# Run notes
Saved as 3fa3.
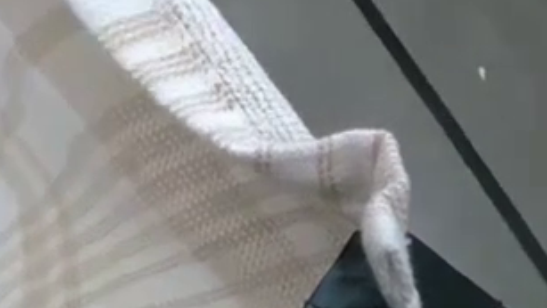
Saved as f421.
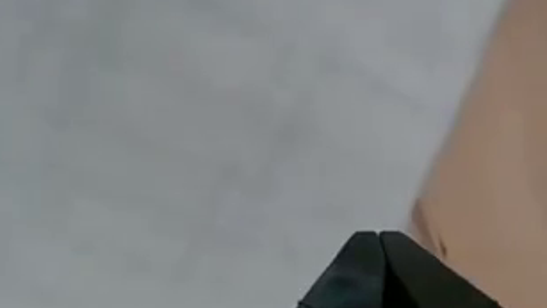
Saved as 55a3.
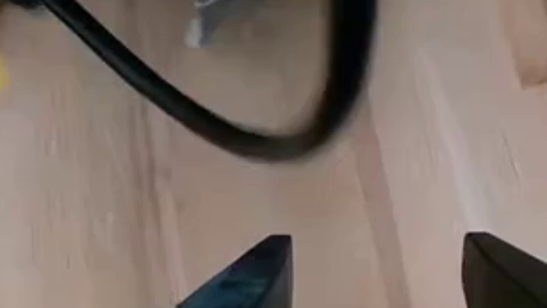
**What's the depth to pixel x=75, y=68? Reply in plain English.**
Around 1 ft.

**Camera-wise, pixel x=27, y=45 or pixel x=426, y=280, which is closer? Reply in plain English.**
Pixel x=426, y=280, it seems.

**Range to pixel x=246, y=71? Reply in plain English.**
It's roughly 1 ft from the lens.

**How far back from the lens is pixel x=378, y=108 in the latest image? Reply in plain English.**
About 1 ft from the camera.

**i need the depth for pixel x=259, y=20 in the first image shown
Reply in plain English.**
Roughly 5 ft.

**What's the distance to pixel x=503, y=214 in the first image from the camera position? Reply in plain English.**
About 6 ft.

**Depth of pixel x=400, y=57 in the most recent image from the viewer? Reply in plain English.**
Close to 1 ft.

